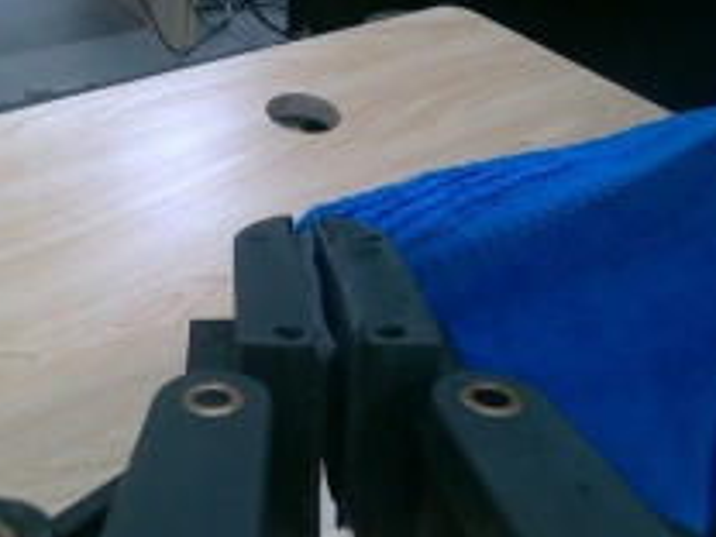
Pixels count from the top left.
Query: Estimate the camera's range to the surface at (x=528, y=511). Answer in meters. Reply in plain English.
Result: That's 0.062 metres.
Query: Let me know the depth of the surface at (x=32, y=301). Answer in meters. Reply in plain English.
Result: Approximately 0.321 metres.
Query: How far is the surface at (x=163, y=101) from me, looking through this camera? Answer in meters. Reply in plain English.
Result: Depth: 0.465 metres.
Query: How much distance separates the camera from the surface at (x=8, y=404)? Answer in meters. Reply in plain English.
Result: Close to 0.280 metres.
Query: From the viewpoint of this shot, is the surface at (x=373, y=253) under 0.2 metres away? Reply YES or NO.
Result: YES.
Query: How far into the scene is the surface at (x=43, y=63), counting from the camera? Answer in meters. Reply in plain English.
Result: Close to 1.565 metres.
